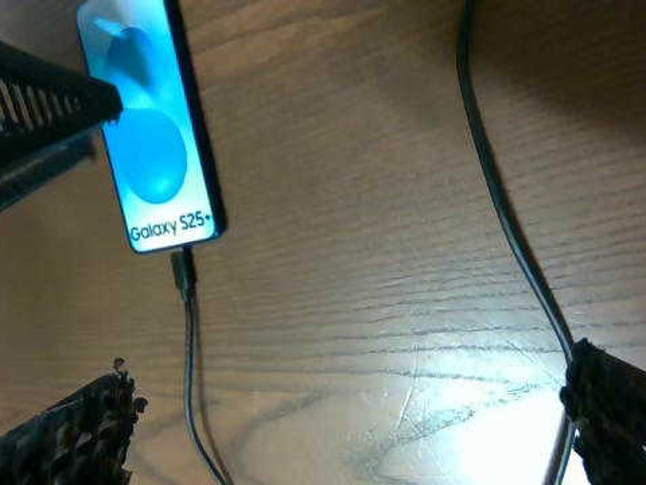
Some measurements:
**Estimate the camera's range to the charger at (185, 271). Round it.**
27 centimeters.

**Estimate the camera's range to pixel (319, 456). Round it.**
25 centimeters.

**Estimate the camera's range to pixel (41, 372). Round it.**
36 centimeters.

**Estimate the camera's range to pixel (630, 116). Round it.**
16 centimeters.

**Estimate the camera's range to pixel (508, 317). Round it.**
19 centimeters.

